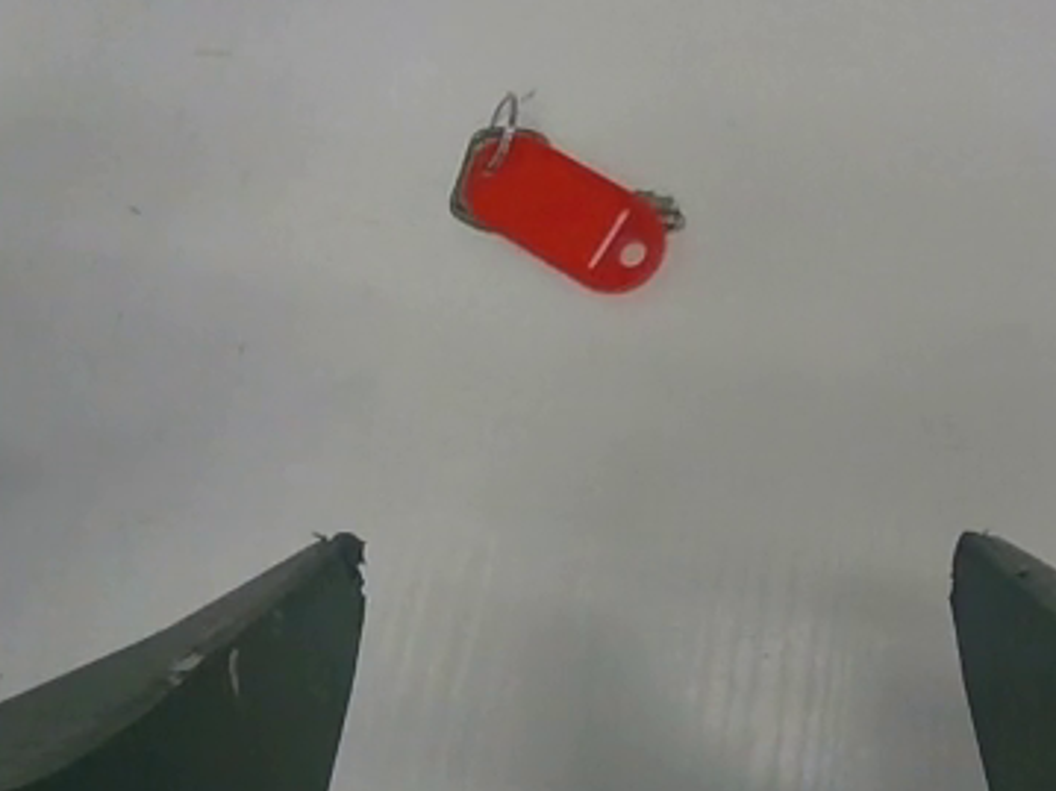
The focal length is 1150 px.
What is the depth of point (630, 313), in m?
0.24
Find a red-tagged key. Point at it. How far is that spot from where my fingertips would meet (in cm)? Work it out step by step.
Where the fingertips would meet: at (654, 565), depth ≈ 14.9 cm
Red-tagged key: at (522, 192), depth ≈ 24.4 cm
Forward = object depth − fingertip depth = 24.4 − 14.9 = 9.5 cm
Right of the fingertips ≈ -2.9 cm
Down from the fingertips ≈ -6.8 cm
Total distance = √(forward² + right² + down²) = √(9.5² + (-2.9)² + (-6.8)²) = 12.0 cm
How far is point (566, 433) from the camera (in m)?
0.23
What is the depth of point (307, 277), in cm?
25.5
